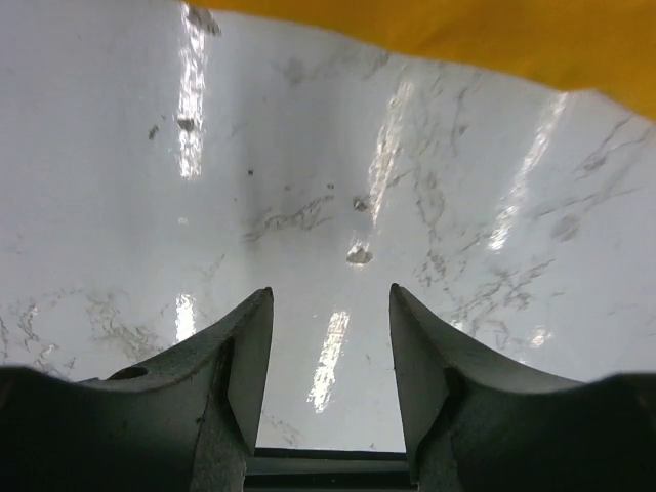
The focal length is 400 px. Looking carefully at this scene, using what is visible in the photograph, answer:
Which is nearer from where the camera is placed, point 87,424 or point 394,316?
point 87,424

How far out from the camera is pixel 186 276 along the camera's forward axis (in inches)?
6.70

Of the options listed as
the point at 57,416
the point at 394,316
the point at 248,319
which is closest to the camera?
the point at 57,416

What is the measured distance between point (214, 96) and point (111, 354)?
0.431ft

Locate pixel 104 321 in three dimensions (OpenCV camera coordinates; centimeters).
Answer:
(-10.2, 3.3, 17.8)

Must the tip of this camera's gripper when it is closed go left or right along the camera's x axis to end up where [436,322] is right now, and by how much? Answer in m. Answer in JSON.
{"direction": "right", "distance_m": 0.030}

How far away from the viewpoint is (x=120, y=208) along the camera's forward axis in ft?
0.498

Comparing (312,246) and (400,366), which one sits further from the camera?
(312,246)

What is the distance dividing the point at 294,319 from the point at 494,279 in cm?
9.6

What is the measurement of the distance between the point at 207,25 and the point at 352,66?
48 millimetres

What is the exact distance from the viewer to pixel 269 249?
168 mm

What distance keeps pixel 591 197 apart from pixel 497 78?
0.235 feet

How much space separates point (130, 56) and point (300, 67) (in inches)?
2.13

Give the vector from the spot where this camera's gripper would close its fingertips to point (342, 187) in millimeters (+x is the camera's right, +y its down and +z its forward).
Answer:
(5, -42, 8)

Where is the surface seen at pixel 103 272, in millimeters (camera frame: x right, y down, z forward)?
(-96, 10, 165)

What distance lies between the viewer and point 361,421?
234mm

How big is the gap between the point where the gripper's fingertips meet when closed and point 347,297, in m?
0.037

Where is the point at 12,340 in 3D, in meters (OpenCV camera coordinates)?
(-0.144, 0.042, 0.178)

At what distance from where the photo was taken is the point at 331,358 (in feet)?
0.670

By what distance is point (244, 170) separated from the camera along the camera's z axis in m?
0.150

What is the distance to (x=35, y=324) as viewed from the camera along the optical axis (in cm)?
17.5

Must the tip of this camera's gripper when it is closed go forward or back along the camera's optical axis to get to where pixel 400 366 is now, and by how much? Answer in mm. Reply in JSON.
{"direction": "back", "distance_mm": 25}

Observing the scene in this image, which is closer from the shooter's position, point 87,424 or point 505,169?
point 87,424

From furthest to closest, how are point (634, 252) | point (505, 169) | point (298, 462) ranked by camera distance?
point (298, 462), point (634, 252), point (505, 169)

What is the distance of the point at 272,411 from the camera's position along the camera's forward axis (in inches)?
8.70

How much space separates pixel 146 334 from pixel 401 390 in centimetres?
12.3

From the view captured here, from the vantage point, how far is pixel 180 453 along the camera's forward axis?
0.204 feet
